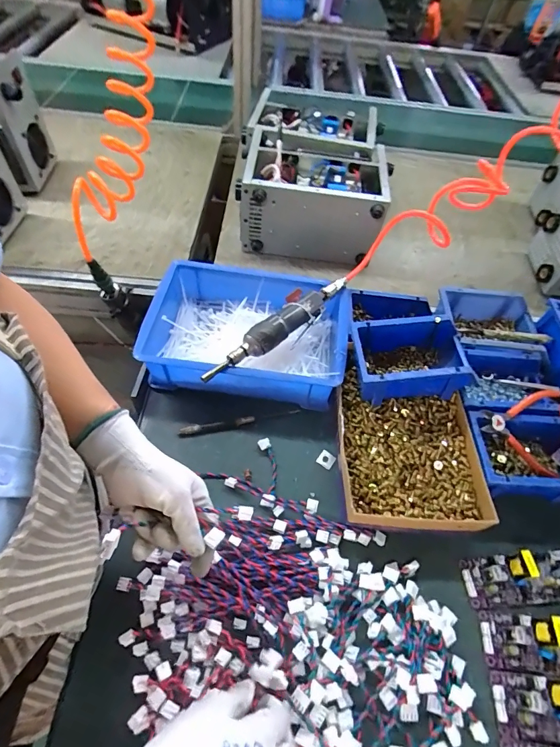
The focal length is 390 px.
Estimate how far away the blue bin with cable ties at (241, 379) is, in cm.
60.7
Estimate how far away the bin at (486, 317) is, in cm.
64.4
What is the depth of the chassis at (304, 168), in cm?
85.5
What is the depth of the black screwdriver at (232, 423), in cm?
56.5
